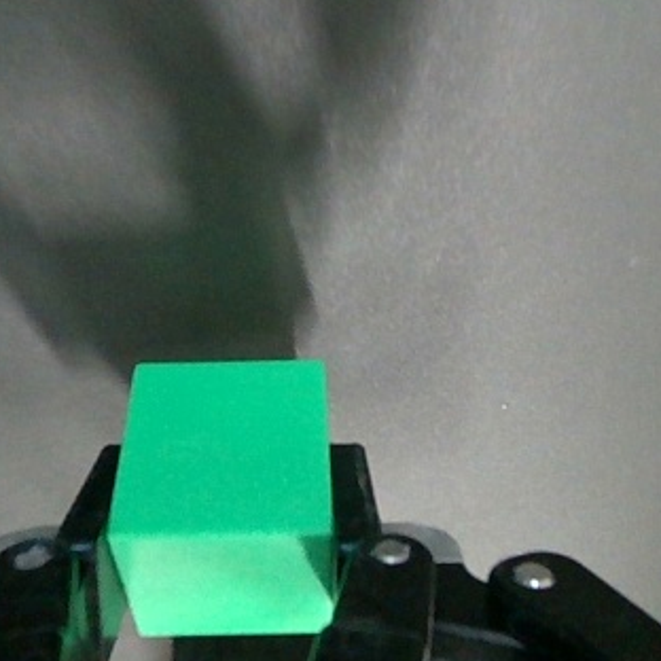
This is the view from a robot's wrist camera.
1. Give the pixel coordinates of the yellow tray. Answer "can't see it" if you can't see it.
can't see it
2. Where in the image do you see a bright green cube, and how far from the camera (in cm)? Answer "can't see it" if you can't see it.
(225, 496), 13.3 cm
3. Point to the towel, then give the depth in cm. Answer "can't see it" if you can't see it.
can't see it
